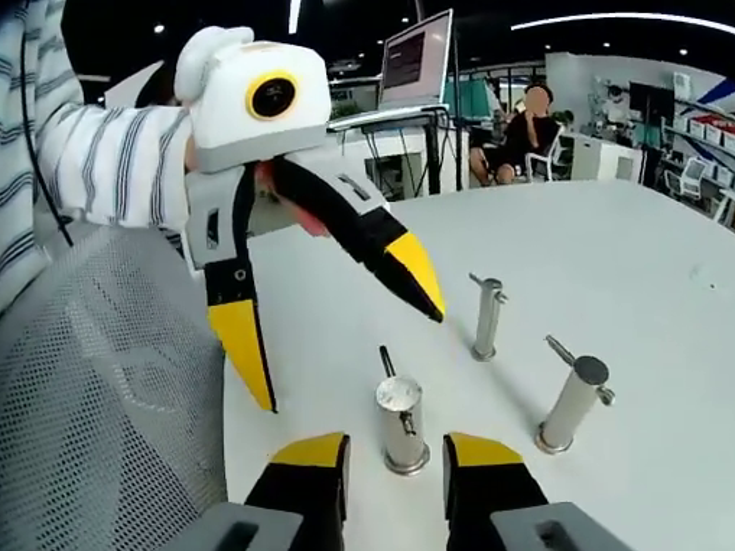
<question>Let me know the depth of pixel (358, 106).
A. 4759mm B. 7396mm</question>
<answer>A.</answer>
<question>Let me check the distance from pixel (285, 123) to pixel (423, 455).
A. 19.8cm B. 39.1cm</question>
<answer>A.</answer>
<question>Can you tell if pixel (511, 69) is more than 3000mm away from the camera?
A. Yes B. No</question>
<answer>A.</answer>
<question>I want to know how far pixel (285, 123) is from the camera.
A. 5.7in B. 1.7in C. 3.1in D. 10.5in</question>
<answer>A.</answer>
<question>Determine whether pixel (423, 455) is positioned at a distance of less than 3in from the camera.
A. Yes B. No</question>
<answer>B.</answer>
